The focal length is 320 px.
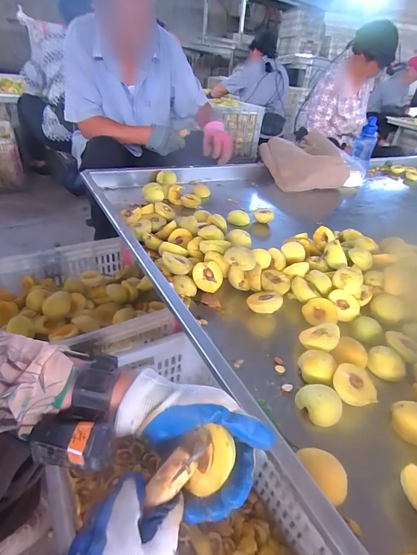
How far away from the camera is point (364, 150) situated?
1.511 meters

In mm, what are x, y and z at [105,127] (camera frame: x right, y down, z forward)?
(-347, -505, 1081)

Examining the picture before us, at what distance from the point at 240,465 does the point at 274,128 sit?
2.455 metres

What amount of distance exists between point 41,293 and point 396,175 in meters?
1.661

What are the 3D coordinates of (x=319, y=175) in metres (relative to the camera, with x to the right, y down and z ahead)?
(0.385, -0.357, 1.117)

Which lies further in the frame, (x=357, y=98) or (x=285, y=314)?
(x=357, y=98)

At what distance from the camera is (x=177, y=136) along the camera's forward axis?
1.063 metres

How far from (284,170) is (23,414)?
105.0 cm

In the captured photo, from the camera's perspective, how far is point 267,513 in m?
0.622

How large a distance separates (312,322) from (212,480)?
1.212 feet

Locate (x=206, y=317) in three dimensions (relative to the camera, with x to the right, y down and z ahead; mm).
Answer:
(-3, 73, 578)

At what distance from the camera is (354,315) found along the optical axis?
0.604 m

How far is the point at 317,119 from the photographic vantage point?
1606mm

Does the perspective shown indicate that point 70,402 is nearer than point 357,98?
Yes

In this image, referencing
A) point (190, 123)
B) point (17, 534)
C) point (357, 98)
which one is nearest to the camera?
point (17, 534)

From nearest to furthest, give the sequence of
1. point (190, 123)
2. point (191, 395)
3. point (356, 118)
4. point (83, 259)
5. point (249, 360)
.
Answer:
1. point (191, 395)
2. point (249, 360)
3. point (83, 259)
4. point (190, 123)
5. point (356, 118)

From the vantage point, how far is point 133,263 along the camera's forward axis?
0.973 metres

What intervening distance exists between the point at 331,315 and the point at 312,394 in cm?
18.3

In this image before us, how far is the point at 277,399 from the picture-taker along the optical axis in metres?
0.455

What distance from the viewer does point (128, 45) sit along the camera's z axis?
1082 mm

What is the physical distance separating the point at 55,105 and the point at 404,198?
1.776 meters

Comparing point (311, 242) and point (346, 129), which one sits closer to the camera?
point (311, 242)

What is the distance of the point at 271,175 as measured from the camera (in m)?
1.176
